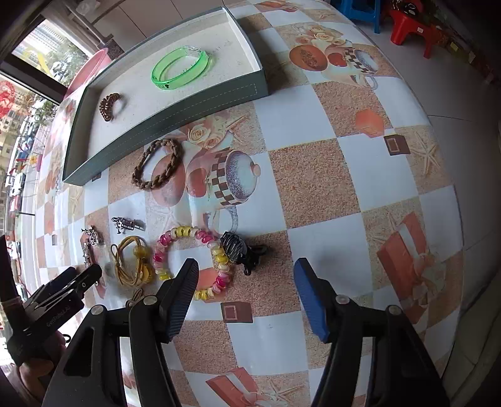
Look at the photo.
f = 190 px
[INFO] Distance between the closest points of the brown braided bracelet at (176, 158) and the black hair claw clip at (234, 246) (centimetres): 7.7cm
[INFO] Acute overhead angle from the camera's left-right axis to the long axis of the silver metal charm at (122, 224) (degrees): 2°
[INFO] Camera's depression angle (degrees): 76°
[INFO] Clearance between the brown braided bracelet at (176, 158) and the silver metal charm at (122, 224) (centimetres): 3.3cm
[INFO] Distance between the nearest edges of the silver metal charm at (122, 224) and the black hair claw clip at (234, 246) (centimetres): 8.7cm
